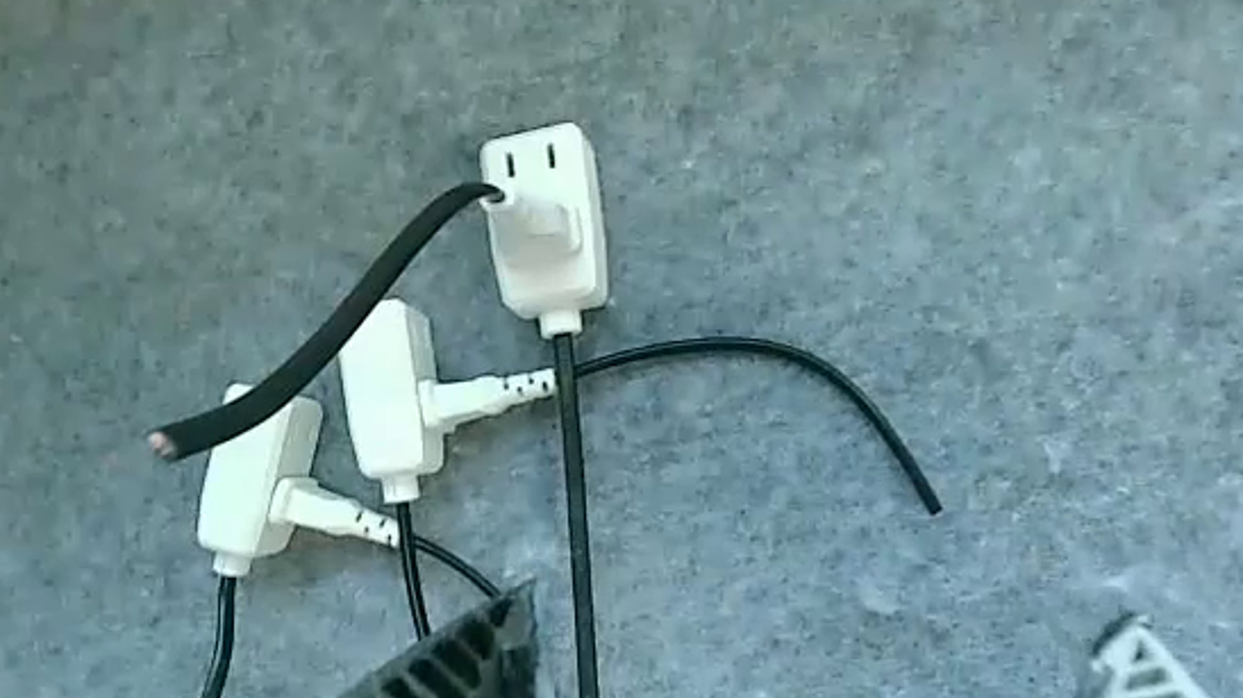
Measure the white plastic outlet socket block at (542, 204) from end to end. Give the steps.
True size ~ 5.6 cm
Edges: (531, 130), (562, 333)
Size in pixels = sqrt((562 - 531)**2 + (333 - 130)**2) = 205 px
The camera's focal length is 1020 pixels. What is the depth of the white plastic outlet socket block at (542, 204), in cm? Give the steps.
Distance = focal length * true size / size in pixels = 1020 * 5.6 / 205 = 27.9 cm
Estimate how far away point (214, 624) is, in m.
0.329
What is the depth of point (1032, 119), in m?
0.273
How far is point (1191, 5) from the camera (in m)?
0.264
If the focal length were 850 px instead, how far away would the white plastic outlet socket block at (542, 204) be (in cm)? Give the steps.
Distance = focal length * true size / size in pixels = 850 * 5.6 / 205 = 23.2 cm
